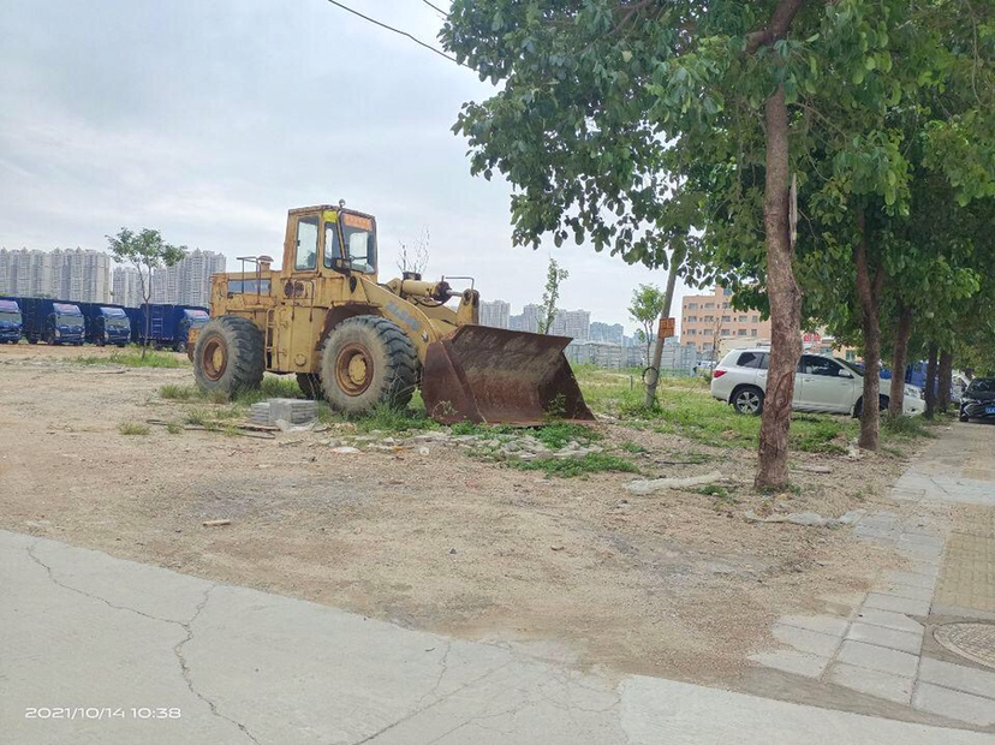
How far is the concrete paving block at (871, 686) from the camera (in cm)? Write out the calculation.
Endpoints: (831, 671), (912, 691)
Physical size ≈ 39.4 cm
Size in pixels = √((912 - 831)² + (691 - 671)²) = 83 px
Focal length ≈ 820 px
Distance = focal length × physical size / size in pixels = 820 × 39.4 / 83 = 389.3 cm
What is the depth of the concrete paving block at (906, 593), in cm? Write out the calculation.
Endpoints: (880, 592), (930, 598)
Physical size ≈ 33.6 cm
Size in pixels = √((930 - 880)² + (598 - 592)²) = 50 px
Distance = focal length × physical size / size in pixels = 820 × 33.6 / 50 = 551.0 cm
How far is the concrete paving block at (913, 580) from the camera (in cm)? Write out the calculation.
Endpoints: (882, 580), (935, 582)
Physical size ≈ 37.3 cm
Size in pixels = √((935 - 882)² + (582 - 580)²) = 53 px
Distance = focal length × physical size / size in pixels = 820 × 37.3 / 53 = 577.1 cm
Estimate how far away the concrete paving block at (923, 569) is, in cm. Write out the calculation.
Endpoints: (900, 573), (939, 573)
Physical size ≈ 28.2 cm
Size in pixels = 939 - 900 = 39 px
Distance = focal length × physical size / size in pixels = 820 × 28.2 / 39 = 592.9 cm
